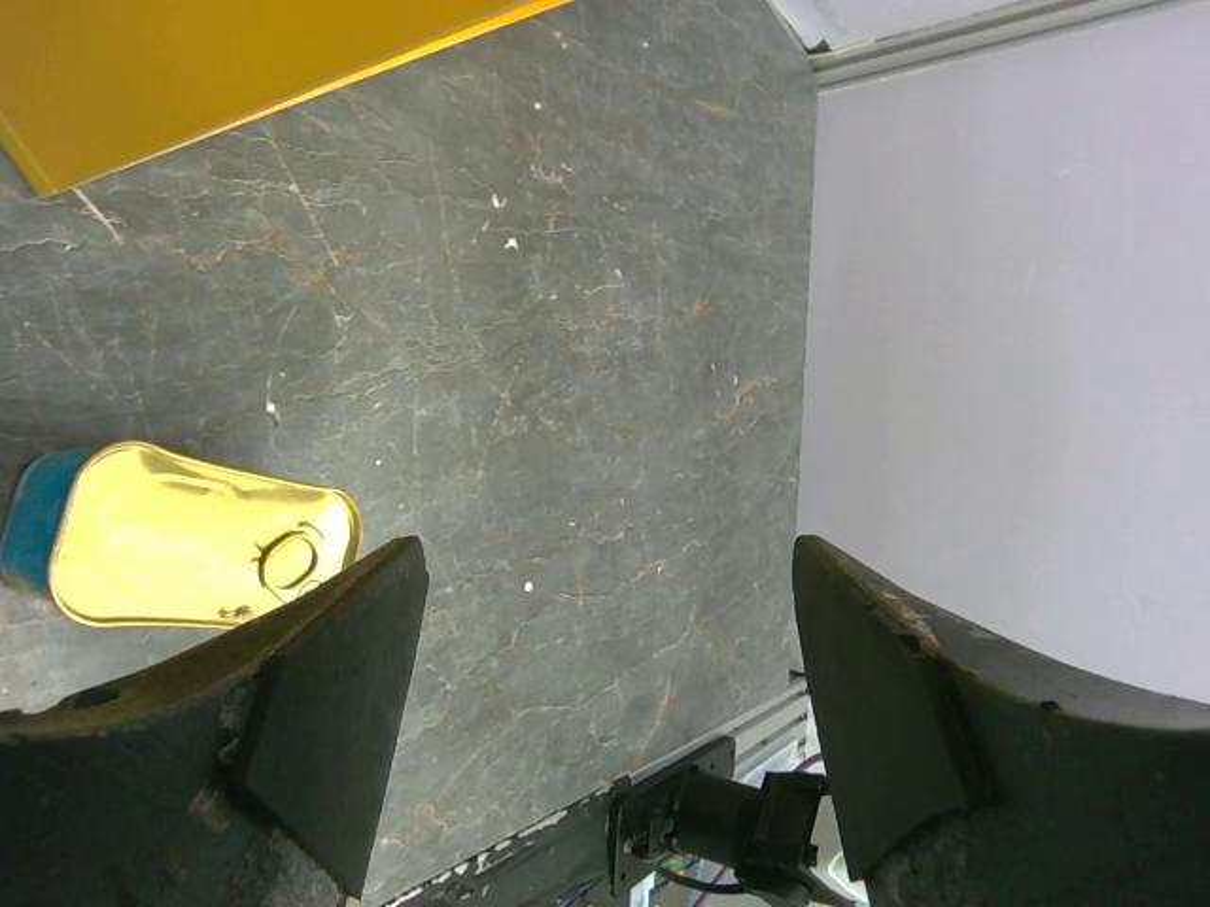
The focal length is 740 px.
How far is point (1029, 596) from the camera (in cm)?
74.6
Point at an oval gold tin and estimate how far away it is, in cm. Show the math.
Position in the image: (174, 539)
Opposite edges: (186, 626), (225, 467)
Apparent size = sqrt((225 - 186)**2 + (626 - 467)**2) = 164 px
Physical size ~ 5.2 cm
Depth = focal length * physical size / apparent size = 740 * 5.2 / 164 = 23.5 cm
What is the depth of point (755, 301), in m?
0.724
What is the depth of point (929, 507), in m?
0.802
